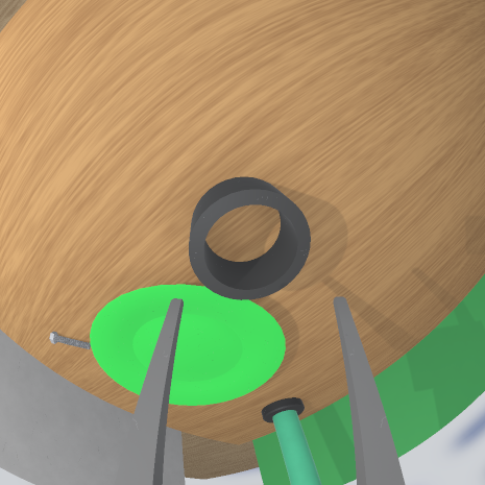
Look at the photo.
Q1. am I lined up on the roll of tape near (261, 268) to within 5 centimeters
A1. no

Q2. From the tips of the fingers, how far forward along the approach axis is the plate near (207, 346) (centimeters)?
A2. 4.3

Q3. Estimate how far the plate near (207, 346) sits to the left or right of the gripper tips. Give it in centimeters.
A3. left: 6.4

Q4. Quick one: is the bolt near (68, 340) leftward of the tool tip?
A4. yes

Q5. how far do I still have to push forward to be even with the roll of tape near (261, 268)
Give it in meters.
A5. 0.079

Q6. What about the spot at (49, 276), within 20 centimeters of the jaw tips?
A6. no

